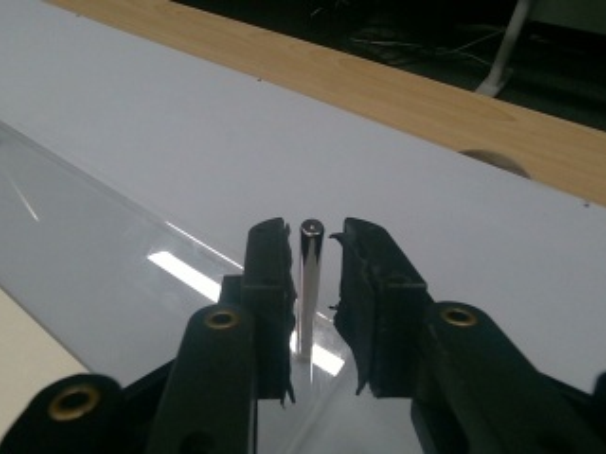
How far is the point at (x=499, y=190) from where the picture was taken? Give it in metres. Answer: About 0.213 m.
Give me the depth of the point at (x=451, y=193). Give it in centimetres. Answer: About 21.1 cm.
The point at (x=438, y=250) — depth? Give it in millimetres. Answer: About 188 mm.
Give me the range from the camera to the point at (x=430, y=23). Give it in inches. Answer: About 69.6 in.
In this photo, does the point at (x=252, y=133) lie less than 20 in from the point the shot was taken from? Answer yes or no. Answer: Yes.
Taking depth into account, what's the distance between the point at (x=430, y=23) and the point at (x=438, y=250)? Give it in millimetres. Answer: About 1866 mm.
